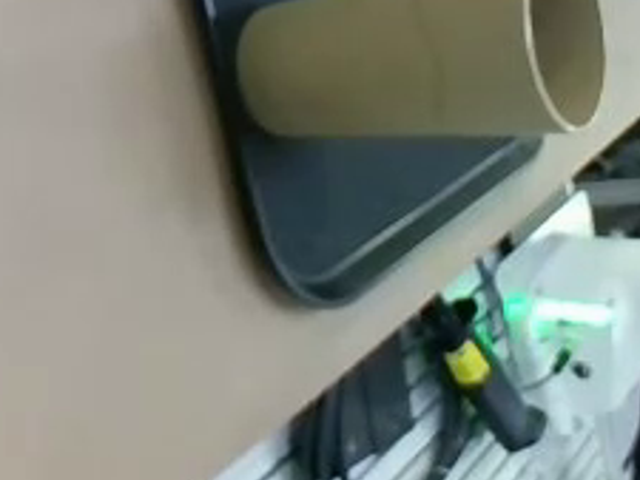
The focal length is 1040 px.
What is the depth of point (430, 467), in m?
0.867
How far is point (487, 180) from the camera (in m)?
0.676
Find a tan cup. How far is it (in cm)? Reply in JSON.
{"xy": [479, 44], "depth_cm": 40.6}
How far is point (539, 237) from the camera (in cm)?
108.8
